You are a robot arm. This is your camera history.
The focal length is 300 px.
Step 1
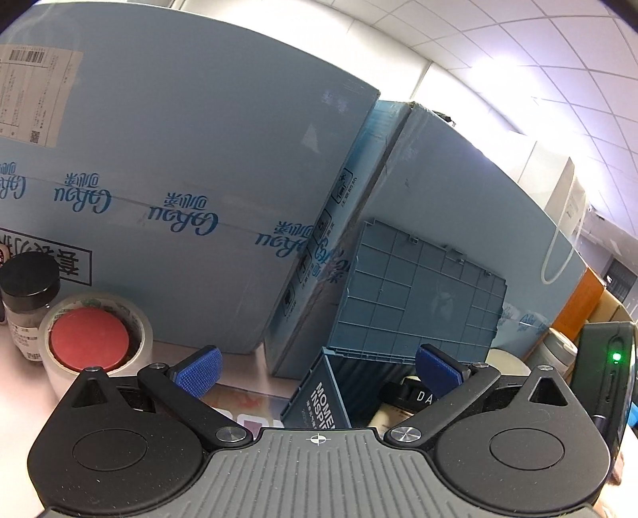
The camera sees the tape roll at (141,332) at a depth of 0.187 metres.
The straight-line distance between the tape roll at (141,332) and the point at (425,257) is 0.230 metres.
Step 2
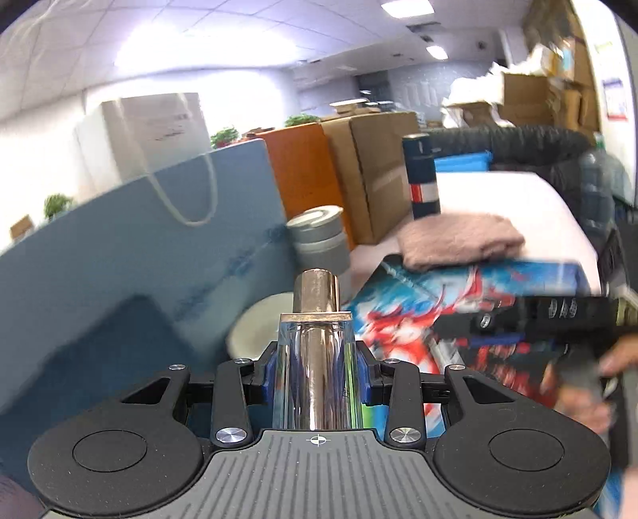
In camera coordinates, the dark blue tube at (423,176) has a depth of 0.580 metres.
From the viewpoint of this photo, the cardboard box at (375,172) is 0.610 metres away.
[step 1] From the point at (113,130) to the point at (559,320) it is 0.744 metres.
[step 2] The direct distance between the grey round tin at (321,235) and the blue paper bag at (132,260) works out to 0.258 metres.
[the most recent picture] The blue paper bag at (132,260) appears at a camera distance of 0.223 metres.
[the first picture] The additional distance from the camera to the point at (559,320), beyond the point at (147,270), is 0.253 metres.
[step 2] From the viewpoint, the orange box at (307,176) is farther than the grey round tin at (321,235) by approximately 0.116 metres.
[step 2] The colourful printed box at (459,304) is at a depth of 0.402 metres.
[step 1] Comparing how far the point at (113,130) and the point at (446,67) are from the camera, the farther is the point at (446,67).
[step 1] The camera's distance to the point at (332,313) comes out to 0.251 metres.
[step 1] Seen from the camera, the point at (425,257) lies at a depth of 0.234 metres.
